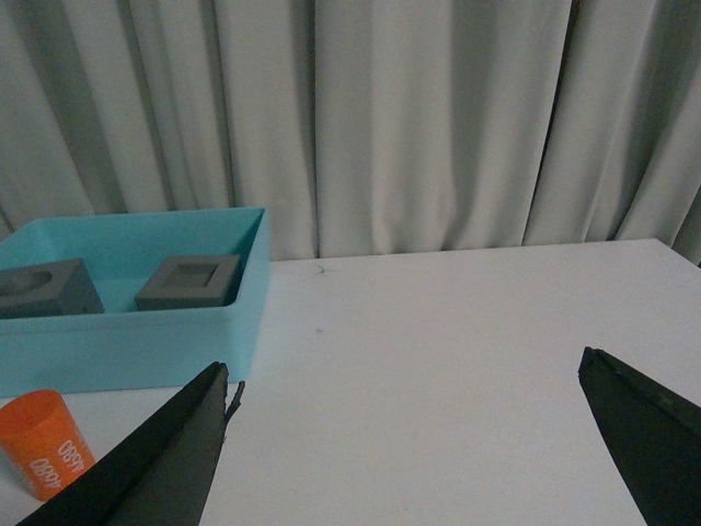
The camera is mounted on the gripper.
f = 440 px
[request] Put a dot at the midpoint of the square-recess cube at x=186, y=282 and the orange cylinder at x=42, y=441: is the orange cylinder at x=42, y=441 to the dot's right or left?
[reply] left
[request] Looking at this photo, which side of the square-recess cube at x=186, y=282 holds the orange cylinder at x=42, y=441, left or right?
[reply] left
